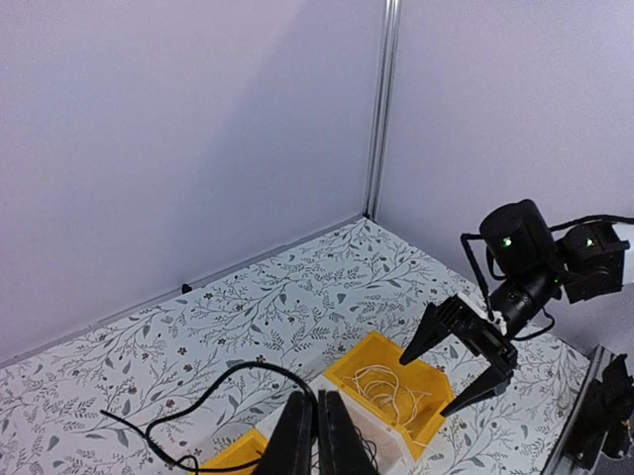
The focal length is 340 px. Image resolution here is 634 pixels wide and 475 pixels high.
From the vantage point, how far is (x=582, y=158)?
494mm

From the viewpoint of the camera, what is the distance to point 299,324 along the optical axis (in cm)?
62.0

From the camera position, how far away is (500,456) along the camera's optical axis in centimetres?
38.5

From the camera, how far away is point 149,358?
1.710 feet

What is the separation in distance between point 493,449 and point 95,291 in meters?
0.76

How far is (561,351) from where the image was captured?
0.55 metres

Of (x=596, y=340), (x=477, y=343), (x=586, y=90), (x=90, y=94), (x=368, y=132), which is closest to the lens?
(x=477, y=343)

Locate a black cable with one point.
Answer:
(246, 365)

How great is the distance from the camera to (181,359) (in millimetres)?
530

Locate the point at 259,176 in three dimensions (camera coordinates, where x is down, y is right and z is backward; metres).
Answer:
(-0.120, -0.117, -0.705)

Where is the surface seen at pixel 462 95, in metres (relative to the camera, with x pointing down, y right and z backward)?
(-0.307, 0.329, -0.662)

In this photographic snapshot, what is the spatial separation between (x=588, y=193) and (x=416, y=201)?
44.9 centimetres

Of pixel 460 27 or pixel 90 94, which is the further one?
pixel 460 27

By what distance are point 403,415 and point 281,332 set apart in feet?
0.87

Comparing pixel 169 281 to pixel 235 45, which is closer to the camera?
pixel 235 45

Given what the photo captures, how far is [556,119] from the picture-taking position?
513mm

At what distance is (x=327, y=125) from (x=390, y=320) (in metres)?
0.46

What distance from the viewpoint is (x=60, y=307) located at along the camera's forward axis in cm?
52.1
